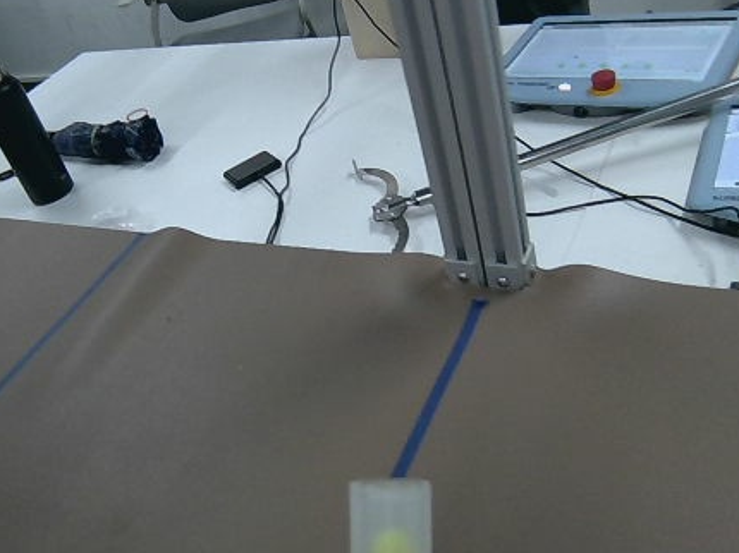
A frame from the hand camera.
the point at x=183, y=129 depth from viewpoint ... 55.1 in
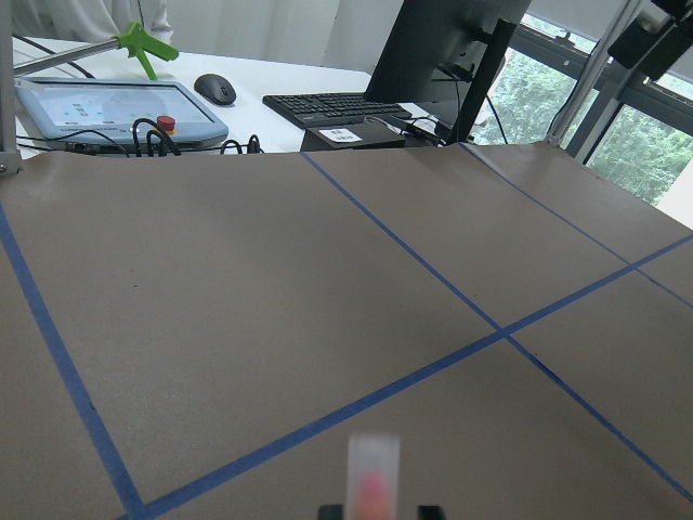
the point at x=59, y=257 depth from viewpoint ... 16.7 in
